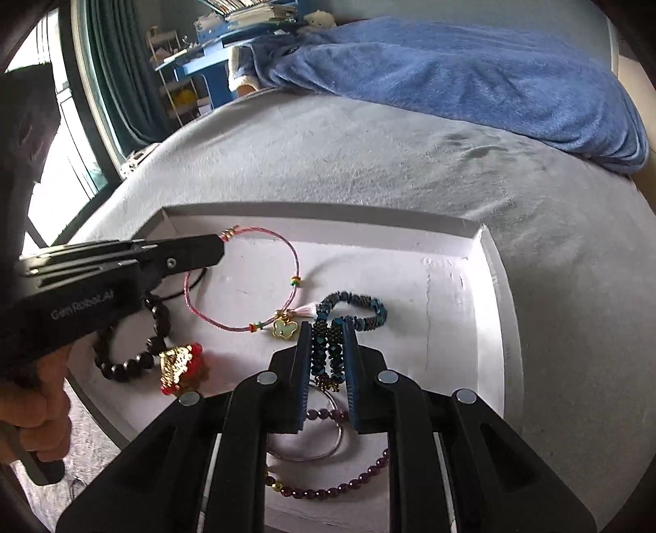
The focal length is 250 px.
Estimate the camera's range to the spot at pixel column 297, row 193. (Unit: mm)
262
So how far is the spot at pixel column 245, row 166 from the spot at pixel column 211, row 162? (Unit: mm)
85
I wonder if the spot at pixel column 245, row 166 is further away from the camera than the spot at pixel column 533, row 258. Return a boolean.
True
